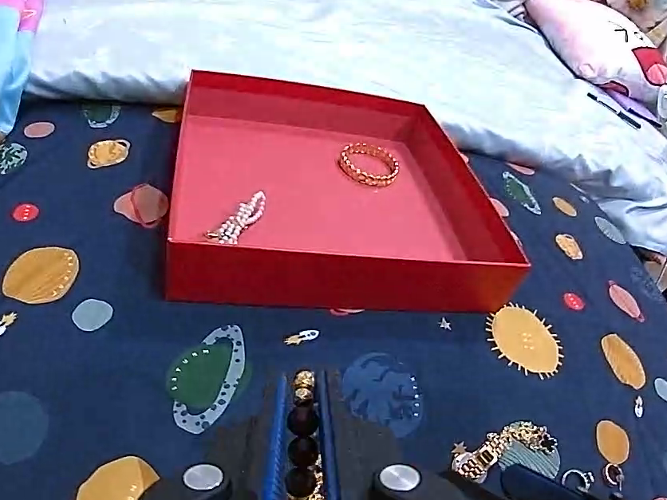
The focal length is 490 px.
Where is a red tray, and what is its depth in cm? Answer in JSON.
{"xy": [418, 242], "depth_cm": 39.0}
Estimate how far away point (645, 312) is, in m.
0.40
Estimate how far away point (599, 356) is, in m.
0.34
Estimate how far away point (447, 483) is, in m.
0.08
